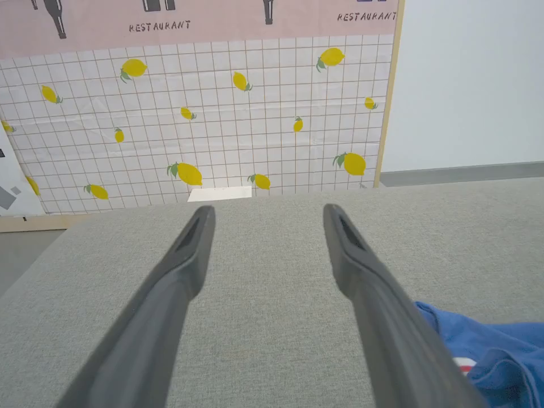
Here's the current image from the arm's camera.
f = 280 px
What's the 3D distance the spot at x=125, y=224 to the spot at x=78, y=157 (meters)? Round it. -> 0.62 meters
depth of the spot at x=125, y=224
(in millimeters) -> 416 millimeters
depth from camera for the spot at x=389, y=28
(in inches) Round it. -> 29 inches
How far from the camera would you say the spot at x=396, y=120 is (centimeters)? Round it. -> 106 centimeters
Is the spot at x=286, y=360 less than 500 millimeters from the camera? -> yes
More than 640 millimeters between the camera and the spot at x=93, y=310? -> no
